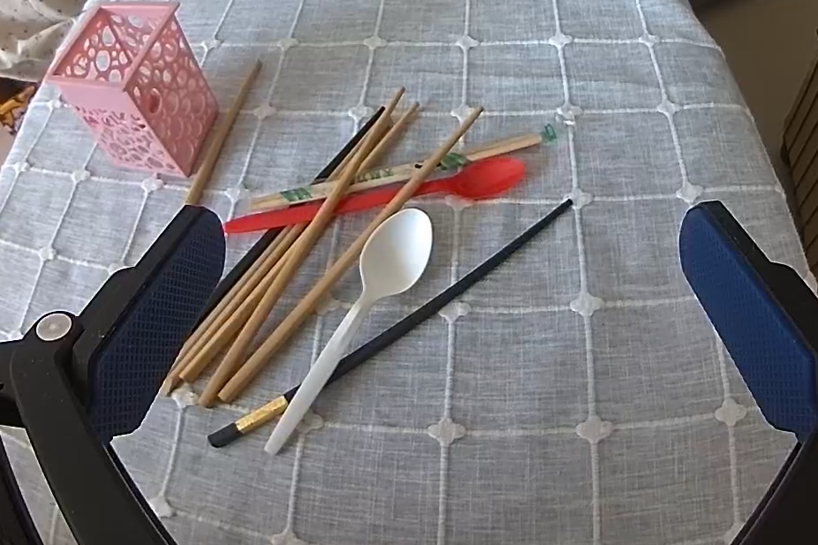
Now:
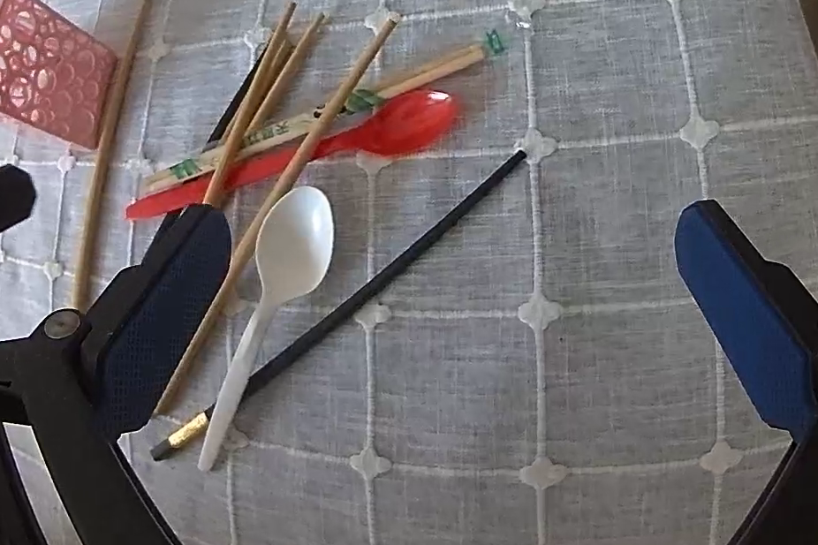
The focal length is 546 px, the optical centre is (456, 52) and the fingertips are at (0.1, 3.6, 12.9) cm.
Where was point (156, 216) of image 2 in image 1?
[255, 231]
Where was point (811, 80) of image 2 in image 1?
[764, 166]
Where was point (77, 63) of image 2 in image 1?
[194, 101]
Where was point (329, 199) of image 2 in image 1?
[431, 221]
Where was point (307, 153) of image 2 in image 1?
[409, 191]
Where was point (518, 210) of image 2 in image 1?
[567, 239]
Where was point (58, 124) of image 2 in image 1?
[171, 144]
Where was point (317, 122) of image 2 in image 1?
[418, 171]
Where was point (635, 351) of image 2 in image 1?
[657, 334]
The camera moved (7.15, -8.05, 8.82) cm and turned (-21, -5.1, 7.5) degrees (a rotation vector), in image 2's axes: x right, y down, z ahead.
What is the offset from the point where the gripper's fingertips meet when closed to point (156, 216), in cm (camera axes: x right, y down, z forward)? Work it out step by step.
In image 1: (255, 231)
Lens distortion: too large to triangulate
Depth by eye: about 24.9 cm
Right of the camera: about -15.9 cm
Down from the camera: about 8.7 cm
Offset = (right, down, depth) - fingertips = (-15.9, 8.7, 24.9) - (0.1, 3.6, 12.9) = (-16.0, 5.1, 12.0) cm
Between the fingers? no
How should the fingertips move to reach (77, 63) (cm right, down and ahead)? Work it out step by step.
In image 1: (194, 101)
Lens distortion: too large to triangulate
Depth by eye: about 26.5 cm
Right of the camera: about -22.3 cm
Down from the camera: about 0.6 cm
Offset = (right, down, depth) - fingertips = (-22.3, 0.6, 26.5) - (0.1, 3.6, 12.9) = (-22.4, -3.0, 13.6) cm
Between the fingers? no
